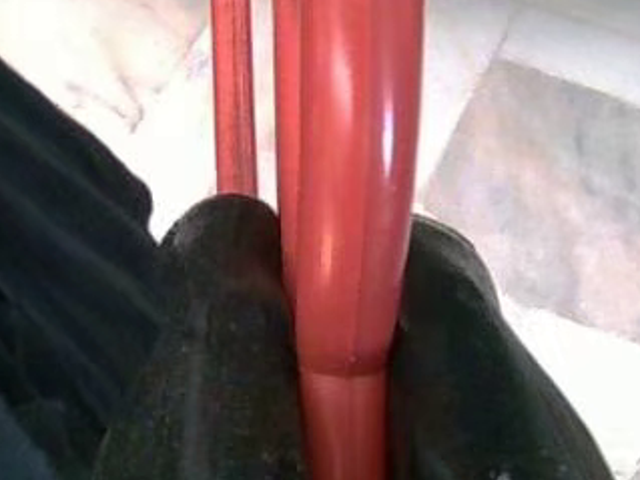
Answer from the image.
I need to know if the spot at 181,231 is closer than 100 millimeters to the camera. Yes.
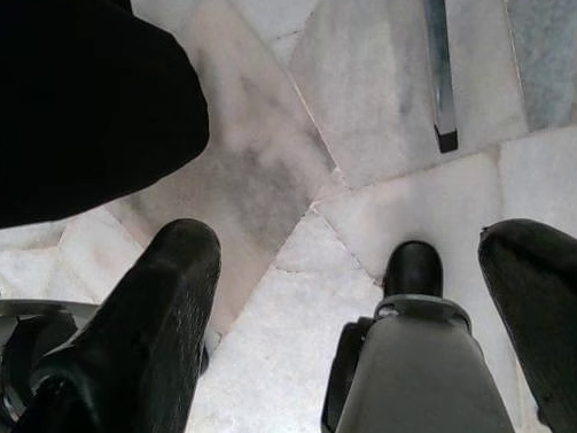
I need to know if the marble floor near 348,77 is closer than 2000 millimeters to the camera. Yes.
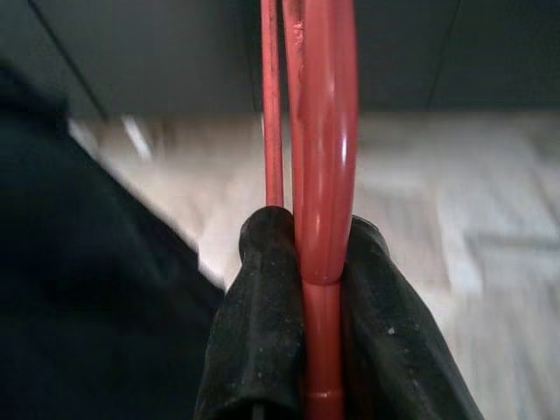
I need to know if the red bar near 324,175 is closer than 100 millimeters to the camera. Yes.
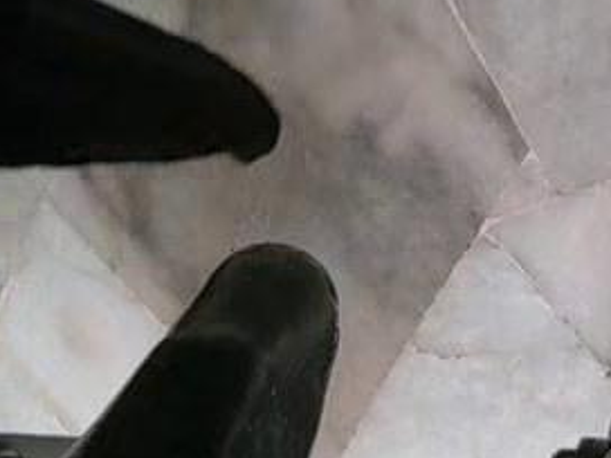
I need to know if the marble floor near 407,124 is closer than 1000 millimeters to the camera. Yes.
